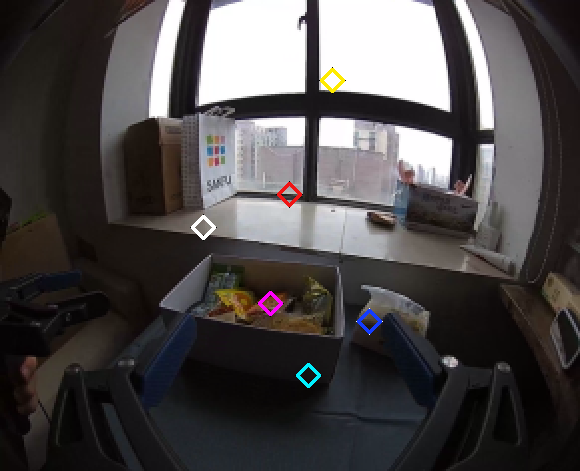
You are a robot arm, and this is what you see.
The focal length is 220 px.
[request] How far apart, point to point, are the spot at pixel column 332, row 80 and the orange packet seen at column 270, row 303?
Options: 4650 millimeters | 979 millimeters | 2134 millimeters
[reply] 979 millimeters
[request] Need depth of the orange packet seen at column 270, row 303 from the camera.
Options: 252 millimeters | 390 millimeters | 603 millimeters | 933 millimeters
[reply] 390 millimeters
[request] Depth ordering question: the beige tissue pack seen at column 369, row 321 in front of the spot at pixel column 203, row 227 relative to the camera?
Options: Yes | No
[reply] Yes
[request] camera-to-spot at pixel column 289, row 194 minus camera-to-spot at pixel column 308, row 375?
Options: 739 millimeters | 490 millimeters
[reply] 739 millimeters
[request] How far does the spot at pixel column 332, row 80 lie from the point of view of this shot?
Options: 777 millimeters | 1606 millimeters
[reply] 777 millimeters
